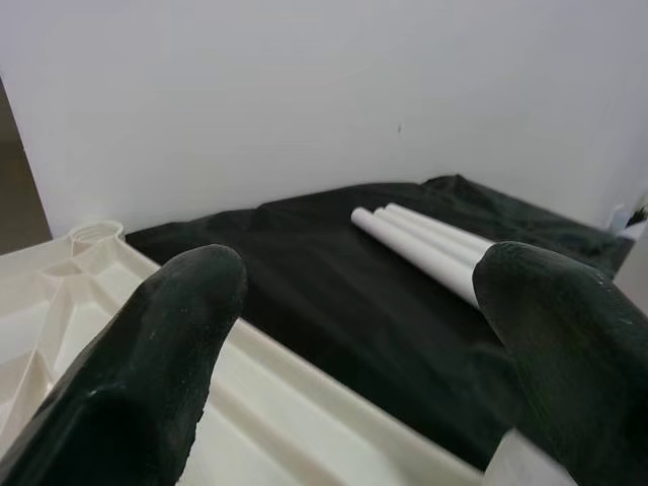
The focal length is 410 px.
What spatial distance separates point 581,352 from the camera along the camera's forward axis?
6.5cm

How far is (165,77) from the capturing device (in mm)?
453

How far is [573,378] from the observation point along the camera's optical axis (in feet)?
0.22

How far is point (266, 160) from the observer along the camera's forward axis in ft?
1.85

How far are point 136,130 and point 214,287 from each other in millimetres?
443

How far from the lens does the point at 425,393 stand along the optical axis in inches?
12.26

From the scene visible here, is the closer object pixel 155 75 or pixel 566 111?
pixel 155 75

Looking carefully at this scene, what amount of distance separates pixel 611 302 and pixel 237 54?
50.6 cm

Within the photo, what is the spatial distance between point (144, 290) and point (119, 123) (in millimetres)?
443

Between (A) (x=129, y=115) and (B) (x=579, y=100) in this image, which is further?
(B) (x=579, y=100)

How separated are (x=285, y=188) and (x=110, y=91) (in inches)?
10.02

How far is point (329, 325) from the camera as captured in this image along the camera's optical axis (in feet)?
1.21

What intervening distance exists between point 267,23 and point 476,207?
449 mm

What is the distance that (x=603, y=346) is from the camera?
6.2 cm

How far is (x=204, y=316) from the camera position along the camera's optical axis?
0.07m

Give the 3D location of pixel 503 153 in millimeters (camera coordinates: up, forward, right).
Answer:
(178, 862, 367)

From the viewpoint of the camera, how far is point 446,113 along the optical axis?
0.76 m

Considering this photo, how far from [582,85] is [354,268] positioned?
2.510ft

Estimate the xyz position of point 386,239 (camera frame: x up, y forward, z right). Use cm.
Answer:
(-0.3, 52.2, 7.1)

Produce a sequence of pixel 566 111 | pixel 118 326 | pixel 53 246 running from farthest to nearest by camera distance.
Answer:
1. pixel 566 111
2. pixel 53 246
3. pixel 118 326

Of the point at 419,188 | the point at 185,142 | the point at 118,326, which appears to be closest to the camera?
the point at 118,326

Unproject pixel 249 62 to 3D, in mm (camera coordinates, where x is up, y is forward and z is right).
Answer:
(215, 499, -100)
